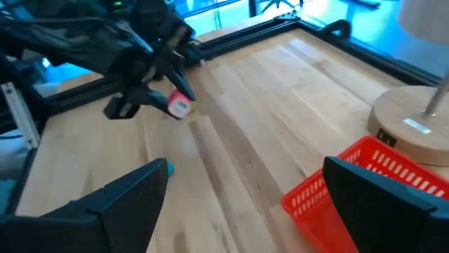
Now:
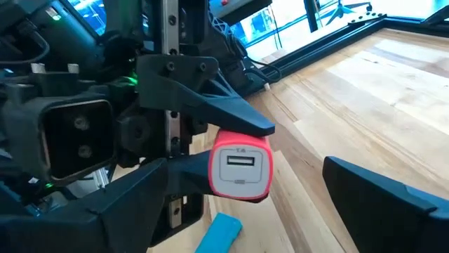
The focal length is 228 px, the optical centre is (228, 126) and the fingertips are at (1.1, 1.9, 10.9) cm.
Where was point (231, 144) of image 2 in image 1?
[180, 98]
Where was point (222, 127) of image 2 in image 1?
[177, 89]
